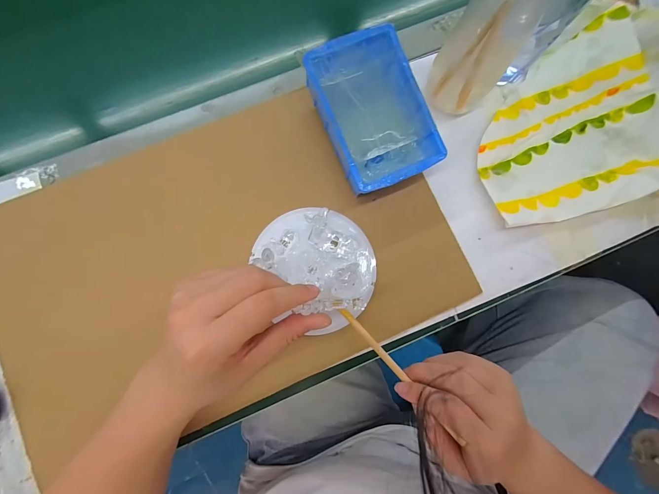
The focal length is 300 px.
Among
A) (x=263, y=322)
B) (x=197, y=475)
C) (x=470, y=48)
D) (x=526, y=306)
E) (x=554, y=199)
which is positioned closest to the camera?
(x=263, y=322)

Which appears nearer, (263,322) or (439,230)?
(263,322)

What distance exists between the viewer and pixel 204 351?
15.7 centimetres

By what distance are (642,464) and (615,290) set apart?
43.36 inches

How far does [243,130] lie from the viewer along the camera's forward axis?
33.6cm

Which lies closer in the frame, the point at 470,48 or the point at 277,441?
the point at 470,48

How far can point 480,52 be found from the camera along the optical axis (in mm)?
291

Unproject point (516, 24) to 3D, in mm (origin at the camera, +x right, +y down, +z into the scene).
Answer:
(157, -187, 256)

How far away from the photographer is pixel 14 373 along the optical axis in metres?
0.303

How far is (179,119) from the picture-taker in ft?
1.147

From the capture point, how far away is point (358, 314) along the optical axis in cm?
30.8

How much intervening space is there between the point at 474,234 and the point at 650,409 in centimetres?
50.6

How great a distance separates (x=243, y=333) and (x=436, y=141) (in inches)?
9.99

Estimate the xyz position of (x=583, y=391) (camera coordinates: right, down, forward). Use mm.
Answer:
(323, 185, 388)

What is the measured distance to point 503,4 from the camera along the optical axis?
9.84 inches

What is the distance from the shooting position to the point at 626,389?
38.5 centimetres

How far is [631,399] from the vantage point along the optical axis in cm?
38.5

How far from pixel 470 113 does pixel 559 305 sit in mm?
314

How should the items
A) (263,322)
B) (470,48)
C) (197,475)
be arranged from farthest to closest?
(197,475) > (470,48) > (263,322)

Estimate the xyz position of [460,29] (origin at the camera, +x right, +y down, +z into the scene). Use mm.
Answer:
(120, -201, 281)

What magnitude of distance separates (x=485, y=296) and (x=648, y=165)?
0.243 metres

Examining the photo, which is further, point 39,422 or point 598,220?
point 598,220

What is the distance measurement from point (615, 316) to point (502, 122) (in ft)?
1.011
